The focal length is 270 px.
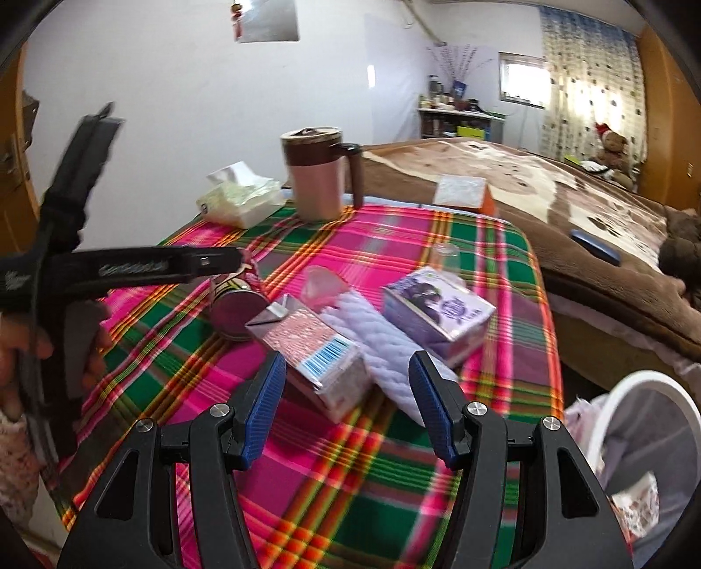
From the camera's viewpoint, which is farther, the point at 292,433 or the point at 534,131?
the point at 534,131

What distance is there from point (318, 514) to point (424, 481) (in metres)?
0.061

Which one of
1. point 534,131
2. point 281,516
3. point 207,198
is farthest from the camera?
point 534,131

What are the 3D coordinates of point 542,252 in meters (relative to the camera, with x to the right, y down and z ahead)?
(0.366, -0.071, 0.398)

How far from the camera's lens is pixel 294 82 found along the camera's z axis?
1171 millimetres

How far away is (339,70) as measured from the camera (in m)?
1.309

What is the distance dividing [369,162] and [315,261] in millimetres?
592

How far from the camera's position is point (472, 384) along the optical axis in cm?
16.3

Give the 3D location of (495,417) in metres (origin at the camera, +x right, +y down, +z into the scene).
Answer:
(0.047, 0.039, 0.067)

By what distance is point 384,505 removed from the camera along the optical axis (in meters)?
0.111

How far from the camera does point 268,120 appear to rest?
3.913 feet

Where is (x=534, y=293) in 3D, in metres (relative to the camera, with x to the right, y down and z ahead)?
(0.196, 0.003, 0.228)

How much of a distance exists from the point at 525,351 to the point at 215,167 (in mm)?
1388

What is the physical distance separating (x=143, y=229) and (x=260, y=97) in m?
0.882

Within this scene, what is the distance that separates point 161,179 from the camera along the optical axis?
3.105 ft

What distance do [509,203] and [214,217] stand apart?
0.670 meters

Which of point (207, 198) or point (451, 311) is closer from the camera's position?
point (451, 311)

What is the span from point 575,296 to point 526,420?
38.3 centimetres

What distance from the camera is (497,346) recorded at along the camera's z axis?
18.4 centimetres

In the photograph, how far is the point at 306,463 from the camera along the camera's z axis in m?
0.135

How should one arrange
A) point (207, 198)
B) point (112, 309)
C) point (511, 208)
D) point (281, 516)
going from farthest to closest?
point (511, 208) > point (207, 198) > point (112, 309) > point (281, 516)

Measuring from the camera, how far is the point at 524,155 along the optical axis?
3.778ft

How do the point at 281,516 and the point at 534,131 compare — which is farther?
the point at 534,131
